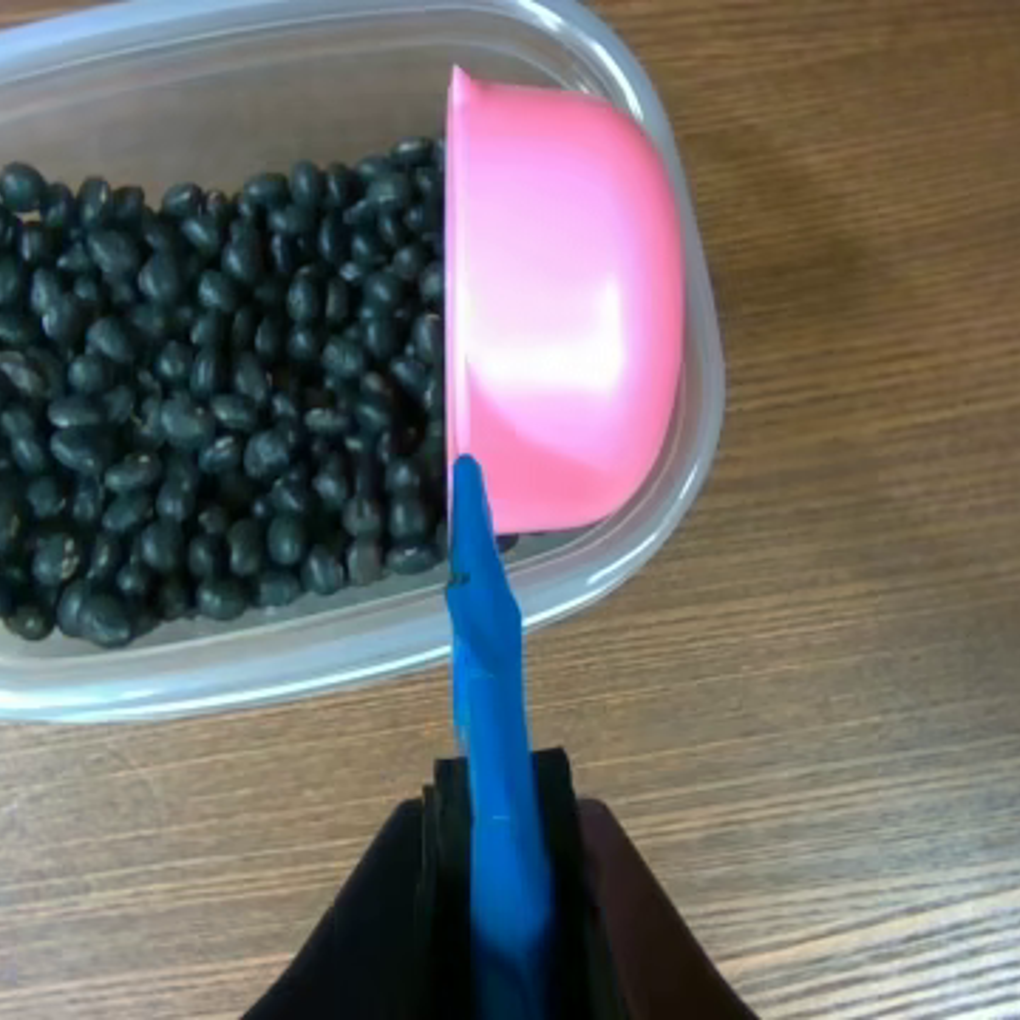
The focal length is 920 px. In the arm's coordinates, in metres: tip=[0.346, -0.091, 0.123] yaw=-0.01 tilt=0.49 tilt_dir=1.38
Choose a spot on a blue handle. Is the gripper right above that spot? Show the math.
Blue handle: at (511, 876)
Spot straight below the gripper: (504, 845)
Error right in the picture: about -0.002 m
Error up in the picture: about 0.004 m
Picture right, in the arm's axes = (cos(yaw), sin(yaw)) = (cos(-0.01), sin(-0.01)) = (1.000, -0.010)
Picture up, in the arm's axes = (-sin(yaw), cos(yaw)) = (0.010, 1.000)
Move = error right * picture right + error up * picture up = -0.002 * (1.000, -0.010) + 0.004 * (0.010, 1.000) = (-0.002, 0.004) m
New position = tip + move = (0.346, -0.091) + (-0.002, 0.004) = (0.344, -0.087) m
Length of the move = sqrt((-0.002)^2 + 0.004^2) = 0.004 m
Lined up (within 0.02 m)? 0.004 < 0.02, so yes
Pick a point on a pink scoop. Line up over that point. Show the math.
Pink scoop: at (562, 211)
Spot straight below the gripper: (504, 845)
Error right in the picture: about 0.011 m
Error up in the picture: about 0.081 m
Picture right, in the arm's axes = (cos(yaw), sin(yaw)) = (cos(-0.01), sin(-0.01)) = (1.000, -0.010)
Picture up, in the arm's axes = (-sin(yaw), cos(yaw)) = (0.010, 1.000)
Move = error right * picture right + error up * picture up = 0.011 * (1.000, -0.010) + 0.081 * (0.010, 1.000) = (0.012, 0.081) m
New position = tip + move = (0.346, -0.091) + (0.012, 0.081) = (0.358, -0.010) m
Length of the move = sqrt(0.012^2 + 0.081^2) = 0.082 m
Lined up before the move (within 0.02 m)? 0.082 >= 0.02, so no
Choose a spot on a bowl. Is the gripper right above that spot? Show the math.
Bowl: at (154, 94)
Spot straight below the gripper: (504, 845)
Error right in the picture: about -0.059 m
Error up in the picture: about 0.114 m
Picture right, in the arm's axes = (cos(yaw), sin(yaw)) = (cos(-0.01), sin(-0.01)) = (1.000, -0.010)
Picture up, in the arm's axes = (-sin(yaw), cos(yaw)) = (0.010, 1.000)
Move = error right * picture right + error up * picture up = -0.059 * (1.000, -0.010) + 0.114 * (0.010, 1.000) = (-0.058, 0.115) m
New position = tip + move = (0.346, -0.091) + (-0.058, 0.115) = (0.288, 0.024) m
Length of the move = sqrt((-0.058)^2 + 0.115^2) = 0.129 m
Lined up (within 0.02 m)? 0.129 >= 0.02, so no
